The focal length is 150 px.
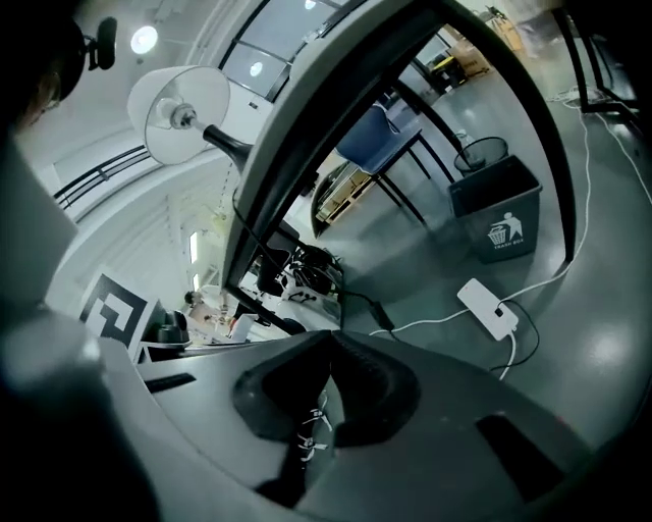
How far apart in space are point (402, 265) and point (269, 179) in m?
0.782

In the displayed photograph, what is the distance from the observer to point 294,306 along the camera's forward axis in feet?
2.890

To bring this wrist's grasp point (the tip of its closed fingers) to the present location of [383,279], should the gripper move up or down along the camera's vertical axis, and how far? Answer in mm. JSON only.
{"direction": "down", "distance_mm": 93}

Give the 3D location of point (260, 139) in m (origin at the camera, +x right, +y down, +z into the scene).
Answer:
(-0.092, -0.153, 0.164)

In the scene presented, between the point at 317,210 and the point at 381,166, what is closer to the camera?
the point at 381,166

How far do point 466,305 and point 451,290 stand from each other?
3.94 inches

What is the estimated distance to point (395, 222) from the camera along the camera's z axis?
1102 millimetres

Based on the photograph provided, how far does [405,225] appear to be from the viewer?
979mm

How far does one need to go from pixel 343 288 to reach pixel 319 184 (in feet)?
5.413

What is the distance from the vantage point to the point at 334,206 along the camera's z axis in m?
2.399

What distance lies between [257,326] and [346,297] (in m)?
2.137

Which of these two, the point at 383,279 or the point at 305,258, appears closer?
the point at 383,279

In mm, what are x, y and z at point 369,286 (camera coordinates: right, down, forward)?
(248, 201, 955)

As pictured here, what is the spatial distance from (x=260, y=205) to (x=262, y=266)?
4.250 ft

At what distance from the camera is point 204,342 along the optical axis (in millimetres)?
1067

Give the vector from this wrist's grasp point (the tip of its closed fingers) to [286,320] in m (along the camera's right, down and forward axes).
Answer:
(-0.250, 0.331, 0.741)

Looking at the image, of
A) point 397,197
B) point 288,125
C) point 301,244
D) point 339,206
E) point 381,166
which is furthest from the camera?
point 339,206

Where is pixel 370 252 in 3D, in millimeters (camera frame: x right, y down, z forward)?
(309, -25, 1171)

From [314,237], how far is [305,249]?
172.3cm

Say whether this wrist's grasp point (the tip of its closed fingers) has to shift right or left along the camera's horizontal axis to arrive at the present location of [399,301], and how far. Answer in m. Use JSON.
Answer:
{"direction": "right", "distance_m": 0.349}

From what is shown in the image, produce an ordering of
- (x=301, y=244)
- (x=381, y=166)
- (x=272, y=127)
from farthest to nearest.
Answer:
(x=301, y=244)
(x=381, y=166)
(x=272, y=127)

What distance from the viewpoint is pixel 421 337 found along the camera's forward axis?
51.7cm

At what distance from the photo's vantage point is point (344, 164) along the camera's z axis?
78.36 inches

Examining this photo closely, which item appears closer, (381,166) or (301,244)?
(381,166)

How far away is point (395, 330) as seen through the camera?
2.065 feet

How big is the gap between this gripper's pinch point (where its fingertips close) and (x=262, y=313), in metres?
0.702

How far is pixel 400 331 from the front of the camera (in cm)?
60.7
